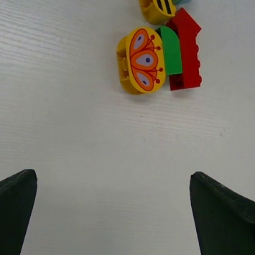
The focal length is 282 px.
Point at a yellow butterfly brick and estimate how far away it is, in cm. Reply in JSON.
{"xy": [140, 61], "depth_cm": 26.9}
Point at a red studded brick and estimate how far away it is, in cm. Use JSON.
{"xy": [187, 50], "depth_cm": 28.4}
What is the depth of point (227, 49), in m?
0.332
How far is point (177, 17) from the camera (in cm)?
28.8
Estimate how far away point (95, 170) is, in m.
0.299
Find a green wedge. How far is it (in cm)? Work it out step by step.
Position in the image: (170, 50)
Endpoints: (165, 26), (176, 74)
Size in pixels = √((176 - 165)² + (74 - 26)²) = 49 px
Real size ≈ 4.7 cm
Depth = focal length × real size / size in pixels = 282 × 4.7 / 49 = 27.0 cm
